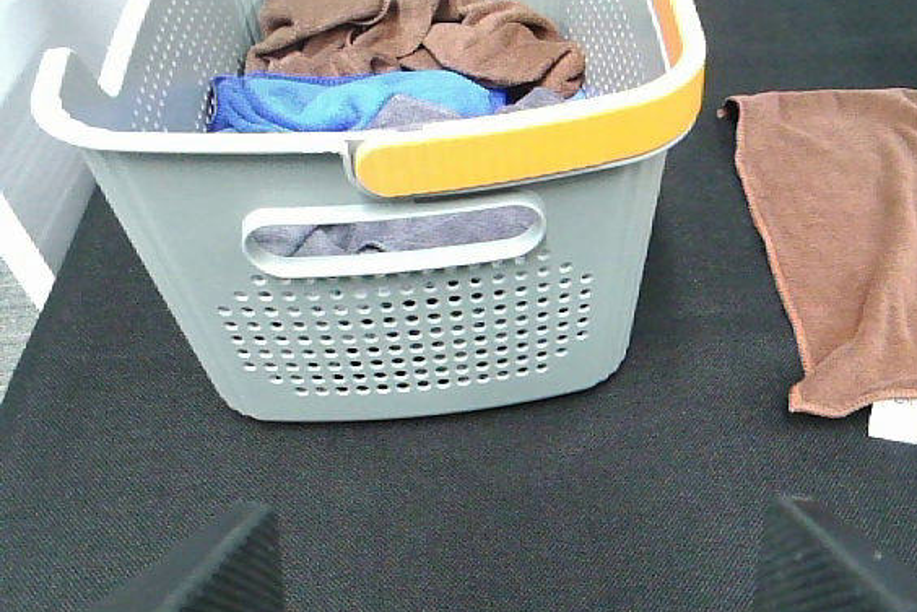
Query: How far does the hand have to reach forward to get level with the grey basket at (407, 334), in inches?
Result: 10 inches
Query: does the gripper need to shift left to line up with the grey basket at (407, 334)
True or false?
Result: true
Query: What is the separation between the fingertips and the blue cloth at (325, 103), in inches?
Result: 17 inches
